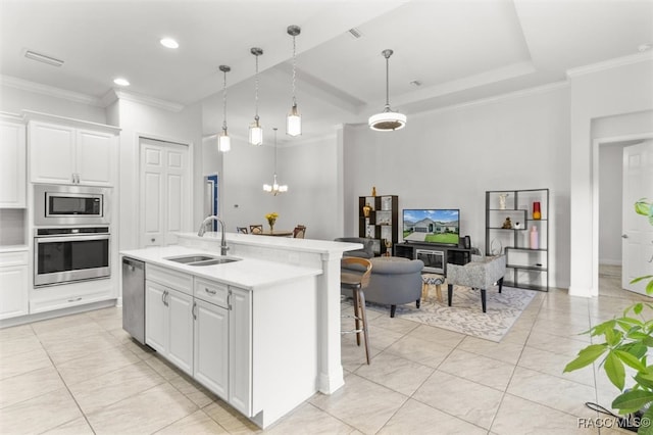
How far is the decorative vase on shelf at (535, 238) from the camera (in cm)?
526.2
